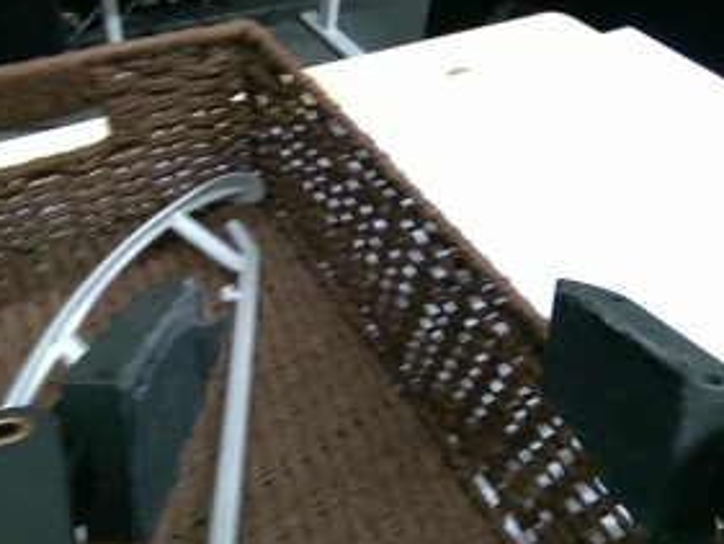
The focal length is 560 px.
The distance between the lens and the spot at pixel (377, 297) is 298 mm.
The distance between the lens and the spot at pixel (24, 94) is 259 mm.
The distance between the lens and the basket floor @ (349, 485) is 269 mm.
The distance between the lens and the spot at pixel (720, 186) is 506 mm.
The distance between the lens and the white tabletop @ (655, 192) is 487 mm.
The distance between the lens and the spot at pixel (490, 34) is 676 mm.
